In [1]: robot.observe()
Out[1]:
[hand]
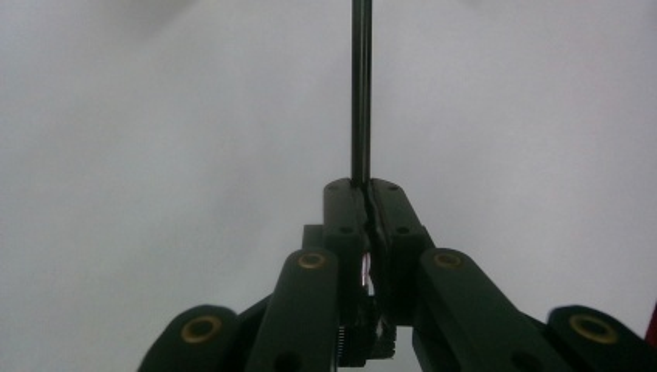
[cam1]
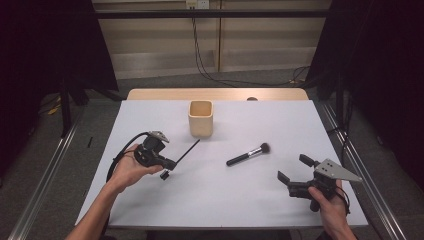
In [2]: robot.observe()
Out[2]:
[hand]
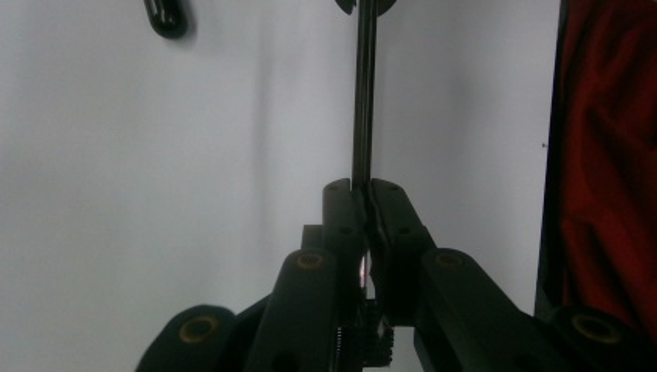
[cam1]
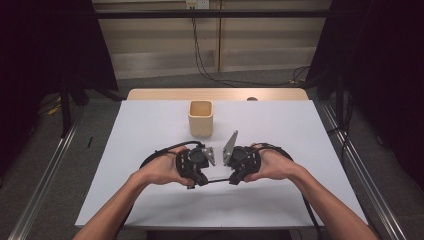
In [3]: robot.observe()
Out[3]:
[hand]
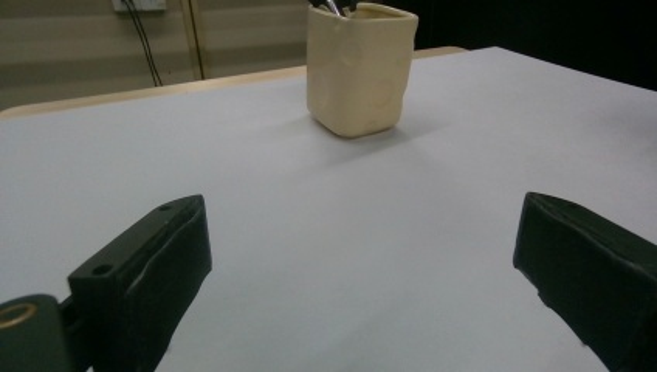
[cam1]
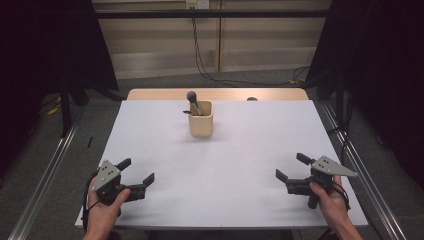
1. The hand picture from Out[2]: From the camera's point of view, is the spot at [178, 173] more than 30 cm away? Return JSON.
{"estimate": false}
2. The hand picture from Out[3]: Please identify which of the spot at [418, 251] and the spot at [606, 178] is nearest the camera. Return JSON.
{"estimate": "spot at [418, 251]"}
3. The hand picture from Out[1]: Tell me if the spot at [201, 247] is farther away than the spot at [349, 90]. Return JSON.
{"estimate": false}
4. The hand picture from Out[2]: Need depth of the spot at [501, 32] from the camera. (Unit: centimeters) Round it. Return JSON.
{"estimate_cm": 18}
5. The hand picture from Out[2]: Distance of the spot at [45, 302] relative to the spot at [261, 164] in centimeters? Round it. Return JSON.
{"estimate_cm": 11}
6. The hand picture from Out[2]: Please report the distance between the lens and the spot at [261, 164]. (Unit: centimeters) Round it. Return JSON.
{"estimate_cm": 16}
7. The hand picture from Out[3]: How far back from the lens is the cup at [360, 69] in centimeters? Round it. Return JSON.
{"estimate_cm": 28}
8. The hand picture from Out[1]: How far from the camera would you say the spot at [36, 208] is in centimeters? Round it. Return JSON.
{"estimate_cm": 13}
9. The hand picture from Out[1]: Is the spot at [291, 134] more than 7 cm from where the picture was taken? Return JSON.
{"estimate": true}
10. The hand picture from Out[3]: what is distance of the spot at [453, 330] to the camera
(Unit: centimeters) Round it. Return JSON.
{"estimate_cm": 17}
